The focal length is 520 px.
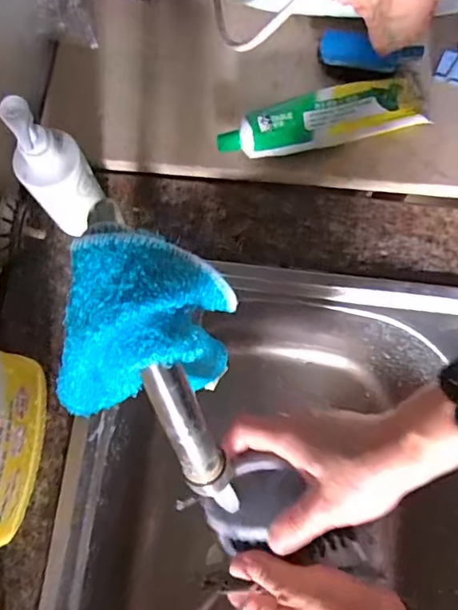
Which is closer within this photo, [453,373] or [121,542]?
[453,373]

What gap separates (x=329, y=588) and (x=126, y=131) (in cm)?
42.8

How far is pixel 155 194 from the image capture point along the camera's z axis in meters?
0.515

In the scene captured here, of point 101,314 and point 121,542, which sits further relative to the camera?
point 121,542

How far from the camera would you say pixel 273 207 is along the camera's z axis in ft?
1.691

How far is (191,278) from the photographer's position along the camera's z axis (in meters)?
0.223

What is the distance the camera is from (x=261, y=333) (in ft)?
2.102

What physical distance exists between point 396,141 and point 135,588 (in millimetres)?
559

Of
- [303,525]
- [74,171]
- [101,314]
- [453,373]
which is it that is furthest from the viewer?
[74,171]

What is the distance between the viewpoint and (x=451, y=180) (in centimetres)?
49.4

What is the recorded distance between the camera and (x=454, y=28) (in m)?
0.537

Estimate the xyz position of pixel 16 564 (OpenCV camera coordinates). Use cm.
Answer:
(-17.6, 21.5, 43.2)

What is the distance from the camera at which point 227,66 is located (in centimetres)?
54.5

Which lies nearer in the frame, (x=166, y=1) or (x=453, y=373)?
(x=453, y=373)

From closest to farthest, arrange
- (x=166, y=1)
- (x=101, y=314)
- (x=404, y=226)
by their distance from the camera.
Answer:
1. (x=101, y=314)
2. (x=404, y=226)
3. (x=166, y=1)

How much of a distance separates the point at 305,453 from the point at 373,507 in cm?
4.8

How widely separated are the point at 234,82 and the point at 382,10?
0.152 metres

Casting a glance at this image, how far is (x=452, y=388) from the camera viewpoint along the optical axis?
28.6 cm

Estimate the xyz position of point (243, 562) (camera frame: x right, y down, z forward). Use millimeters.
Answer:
(10, 173, 354)

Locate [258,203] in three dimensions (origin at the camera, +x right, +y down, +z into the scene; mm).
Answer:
(29, -100, 517)

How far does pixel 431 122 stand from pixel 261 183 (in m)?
0.169

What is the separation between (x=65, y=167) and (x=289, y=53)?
0.909 ft

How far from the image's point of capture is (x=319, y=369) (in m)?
0.650
